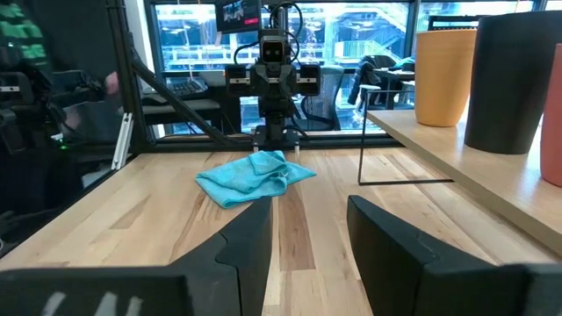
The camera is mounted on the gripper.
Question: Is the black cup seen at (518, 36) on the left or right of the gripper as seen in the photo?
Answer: right

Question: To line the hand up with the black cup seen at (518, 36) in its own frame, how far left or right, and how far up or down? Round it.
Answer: 0.20m to the right and 0.07m up

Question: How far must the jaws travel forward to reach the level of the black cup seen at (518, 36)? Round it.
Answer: 0.18m

